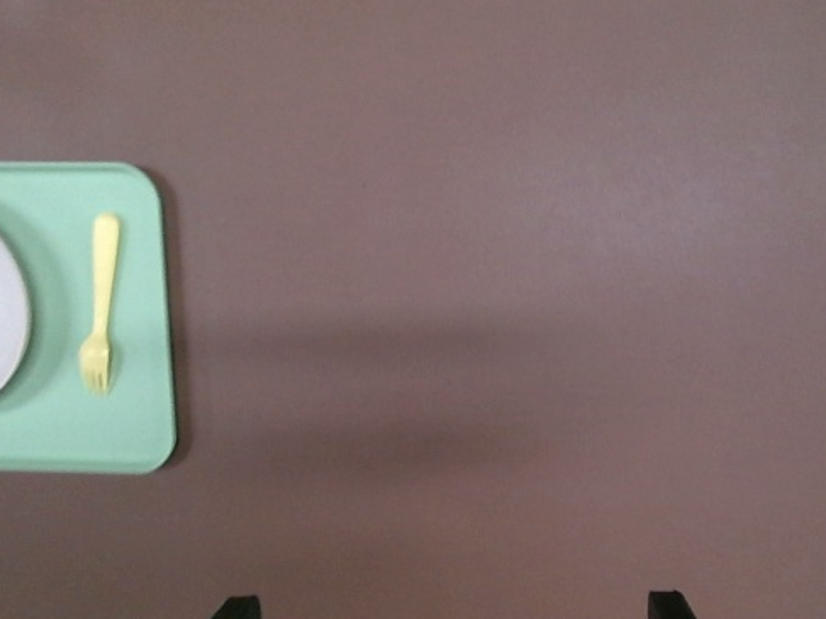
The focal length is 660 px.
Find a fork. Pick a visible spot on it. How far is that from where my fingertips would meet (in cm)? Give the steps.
Where the fingertips would meet: pixel (456, 602), depth ≈ 16.4 cm
Fork: pixel (100, 301), depth ≈ 55.8 cm
Forward = object depth − fingertip depth = 55.8 − 16.4 = 39.4 cm
Right of the fingertips ≈ -33.1 cm
Down from the fingertips ≈ -11.4 cm
Straight-line distance = √(forward² + right² + down²) = √(39.4² + (-33.1)² + (-11.4)²) = 52.7 cm
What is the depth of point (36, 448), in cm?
59.1
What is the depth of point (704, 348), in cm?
54.0
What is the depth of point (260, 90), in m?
0.527
